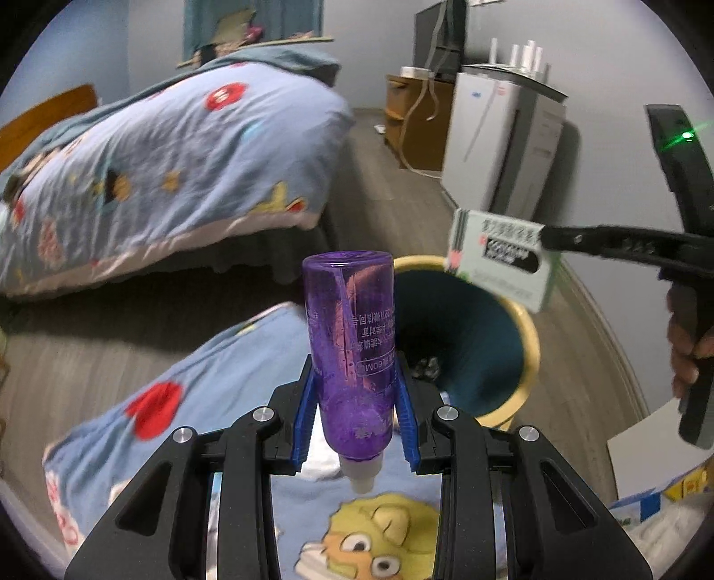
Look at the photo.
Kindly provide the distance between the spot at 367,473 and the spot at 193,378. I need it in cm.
roughly 25.8 cm
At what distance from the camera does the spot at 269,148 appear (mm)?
roughly 310 mm
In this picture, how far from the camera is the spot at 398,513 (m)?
roughly 0.196 m
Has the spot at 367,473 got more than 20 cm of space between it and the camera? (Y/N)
N
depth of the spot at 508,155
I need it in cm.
roughly 64.5 cm
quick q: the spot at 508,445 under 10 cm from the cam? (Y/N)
Y
